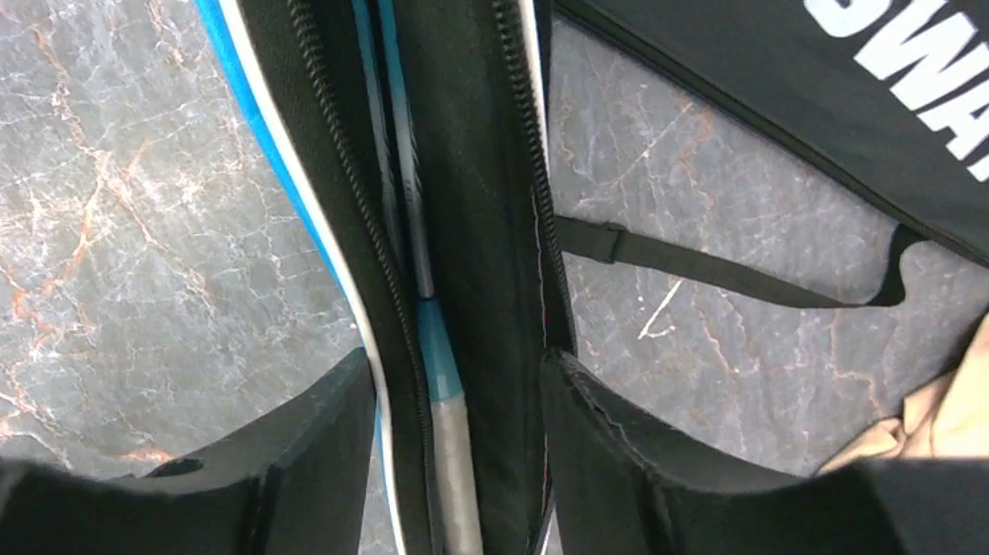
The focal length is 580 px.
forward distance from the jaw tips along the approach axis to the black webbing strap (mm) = 151
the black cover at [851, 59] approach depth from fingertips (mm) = 211
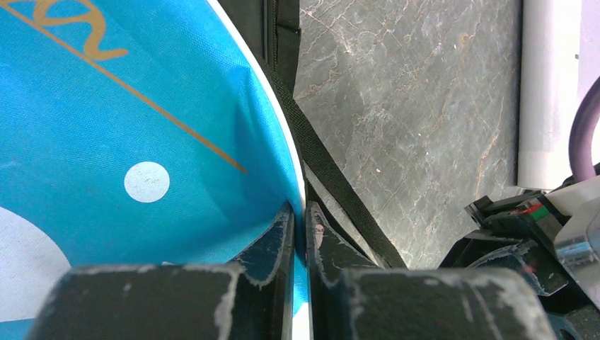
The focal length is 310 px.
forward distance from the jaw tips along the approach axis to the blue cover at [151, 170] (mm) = 20
